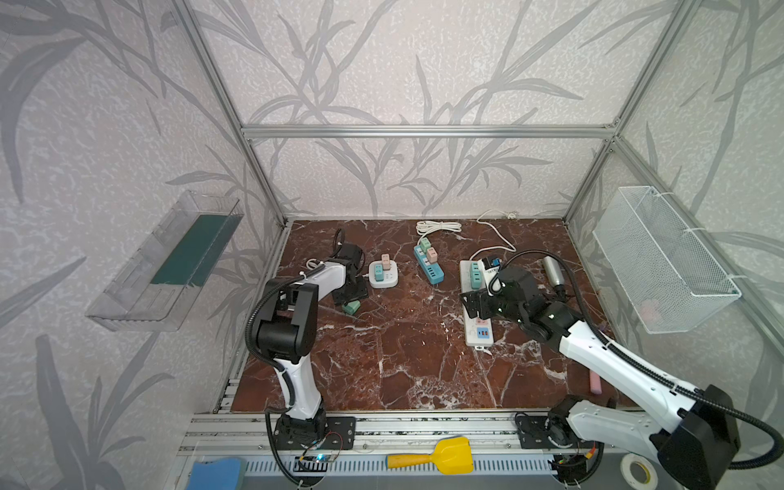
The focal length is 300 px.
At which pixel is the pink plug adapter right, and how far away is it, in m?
(432, 255), 1.038 m
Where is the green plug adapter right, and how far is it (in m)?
(425, 244), 1.070 m
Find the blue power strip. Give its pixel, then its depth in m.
(432, 272), 1.048 m
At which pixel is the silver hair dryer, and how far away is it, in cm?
(554, 272), 104.3 cm
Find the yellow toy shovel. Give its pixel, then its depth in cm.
(452, 455), 71.6 cm
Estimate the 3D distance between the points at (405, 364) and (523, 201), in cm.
79.9
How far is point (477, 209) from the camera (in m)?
1.269
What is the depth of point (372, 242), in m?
1.176
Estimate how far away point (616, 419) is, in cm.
55.4
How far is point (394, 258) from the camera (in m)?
1.123
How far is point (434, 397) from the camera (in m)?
0.816
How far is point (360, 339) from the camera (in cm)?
92.1
